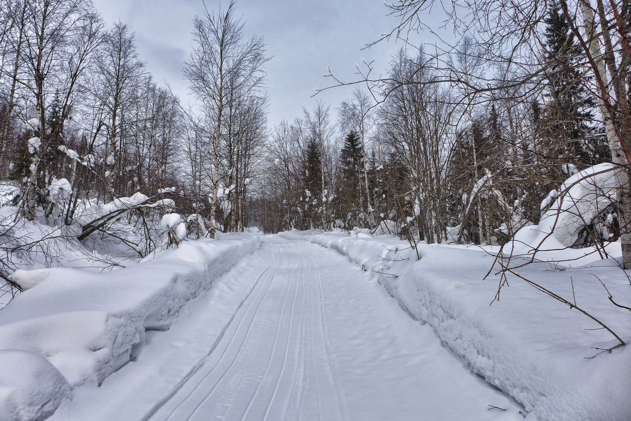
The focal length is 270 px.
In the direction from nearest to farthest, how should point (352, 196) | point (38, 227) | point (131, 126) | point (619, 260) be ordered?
1. point (619, 260)
2. point (38, 227)
3. point (131, 126)
4. point (352, 196)

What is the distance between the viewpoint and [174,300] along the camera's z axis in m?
3.79

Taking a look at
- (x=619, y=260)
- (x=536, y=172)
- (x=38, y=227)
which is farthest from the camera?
(x=38, y=227)

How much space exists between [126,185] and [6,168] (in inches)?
317

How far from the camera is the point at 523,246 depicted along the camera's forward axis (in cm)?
495

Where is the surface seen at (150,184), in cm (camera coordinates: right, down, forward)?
(-970, -151, 1598)

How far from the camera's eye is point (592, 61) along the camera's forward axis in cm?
121

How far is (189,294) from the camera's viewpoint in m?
4.30

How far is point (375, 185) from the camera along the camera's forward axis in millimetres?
18984

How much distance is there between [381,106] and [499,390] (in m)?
2.52

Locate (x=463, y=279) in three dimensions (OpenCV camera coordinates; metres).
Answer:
(1.78, 0.83, 3.27)

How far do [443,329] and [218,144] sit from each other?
9998 millimetres

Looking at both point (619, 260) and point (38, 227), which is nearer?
point (619, 260)

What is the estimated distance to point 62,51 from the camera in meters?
9.00

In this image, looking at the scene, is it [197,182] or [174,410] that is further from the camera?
[197,182]

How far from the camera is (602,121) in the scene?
2.35 m

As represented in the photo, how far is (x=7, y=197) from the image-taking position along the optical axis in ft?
22.5

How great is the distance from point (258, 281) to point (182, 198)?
162 inches

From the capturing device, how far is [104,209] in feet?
22.9

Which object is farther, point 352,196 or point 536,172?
point 352,196

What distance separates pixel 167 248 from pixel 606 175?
896 centimetres

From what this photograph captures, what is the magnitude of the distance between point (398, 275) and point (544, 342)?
9.71 feet

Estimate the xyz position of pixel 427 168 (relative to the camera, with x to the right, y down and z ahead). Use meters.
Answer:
(3.10, -1.15, 7.54)
